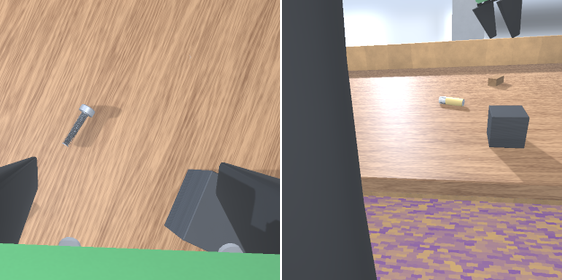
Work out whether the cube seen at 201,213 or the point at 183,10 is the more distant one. I'd go with the point at 183,10.
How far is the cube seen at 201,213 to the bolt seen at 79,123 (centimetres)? Roughly 13.5 centimeters.
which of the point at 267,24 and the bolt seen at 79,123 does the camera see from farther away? The point at 267,24 is deeper.
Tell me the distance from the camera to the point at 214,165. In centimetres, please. It's roughly 33.3 centimeters from the lens.
